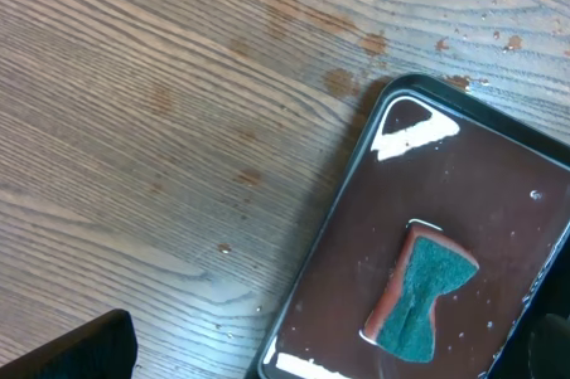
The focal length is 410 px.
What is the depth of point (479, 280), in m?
0.318
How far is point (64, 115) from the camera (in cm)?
30.0
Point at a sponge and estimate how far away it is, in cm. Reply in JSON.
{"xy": [425, 295], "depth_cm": 29.2}
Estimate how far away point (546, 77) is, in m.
0.297
